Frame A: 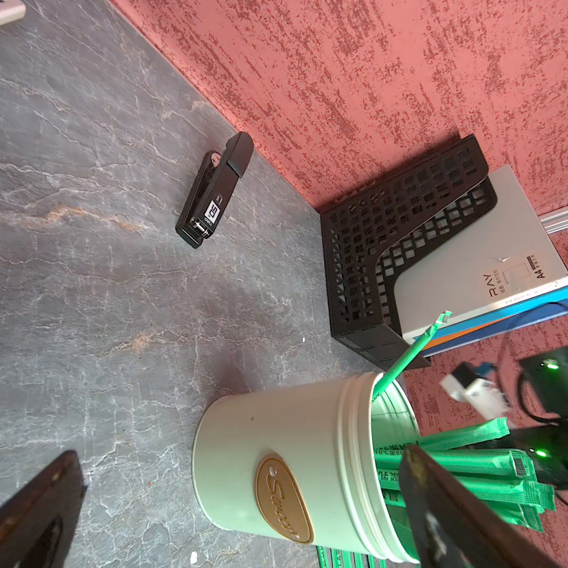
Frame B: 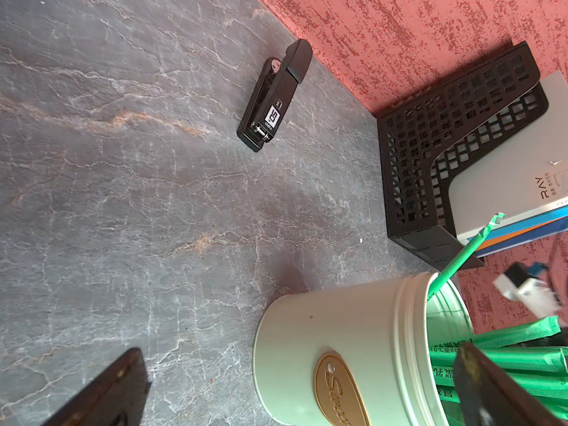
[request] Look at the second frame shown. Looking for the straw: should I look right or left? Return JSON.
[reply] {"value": "right"}
